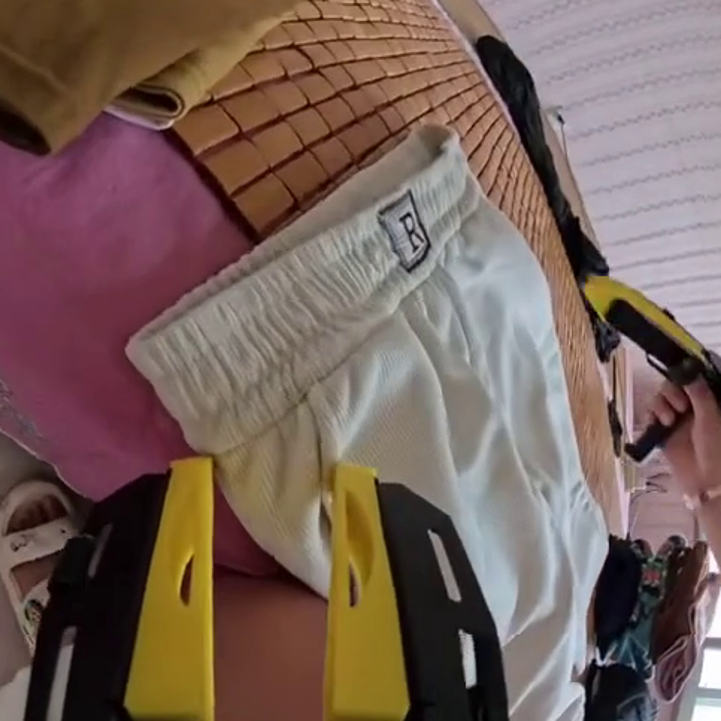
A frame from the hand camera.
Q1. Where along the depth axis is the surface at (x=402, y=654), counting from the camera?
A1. 0.063 metres.

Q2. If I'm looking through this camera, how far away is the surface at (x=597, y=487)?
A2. 1.023 metres.

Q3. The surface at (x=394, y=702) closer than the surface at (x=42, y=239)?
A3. Yep.

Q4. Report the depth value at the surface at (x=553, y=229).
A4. 0.994 metres.

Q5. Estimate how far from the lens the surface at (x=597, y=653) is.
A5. 1.056 metres.

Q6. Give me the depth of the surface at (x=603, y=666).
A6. 0.960 metres.

